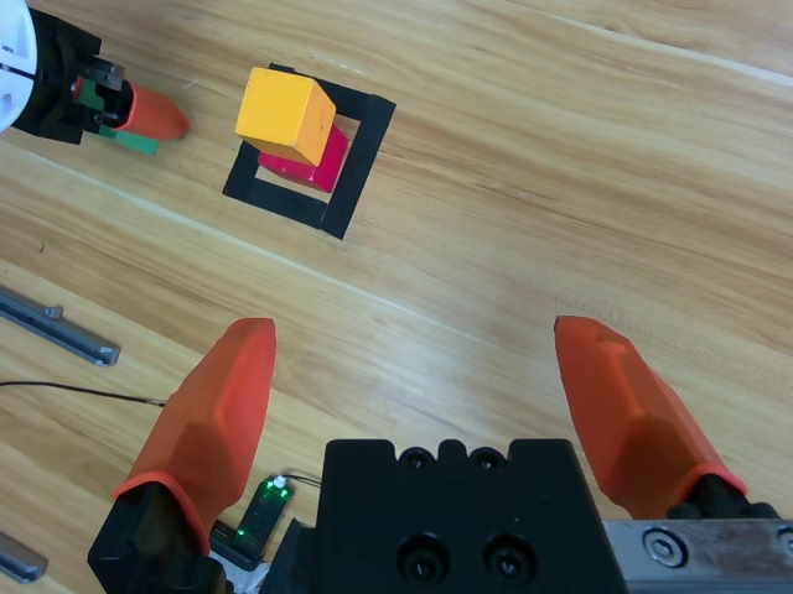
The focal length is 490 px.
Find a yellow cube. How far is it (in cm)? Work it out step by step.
Location: (288, 111)
Edges: (242, 103), (331, 128)
Span in pixels = sqrt((331 - 242)^2 + (128 - 103)^2) = 92 px
Physical span ≈ 5.3 cm
Distance from the camera = focal length * physical span / span in pixels = 490 * 5.3 / 92 = 28.2 cm
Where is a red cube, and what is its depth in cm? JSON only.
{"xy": [304, 167], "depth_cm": 31.0}
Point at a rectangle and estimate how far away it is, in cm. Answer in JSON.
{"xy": [361, 167], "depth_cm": 34.4}
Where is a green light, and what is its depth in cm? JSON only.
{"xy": [254, 512], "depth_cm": 34.9}
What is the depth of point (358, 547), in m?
0.066
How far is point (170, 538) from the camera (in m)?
0.081
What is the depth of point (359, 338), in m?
0.344
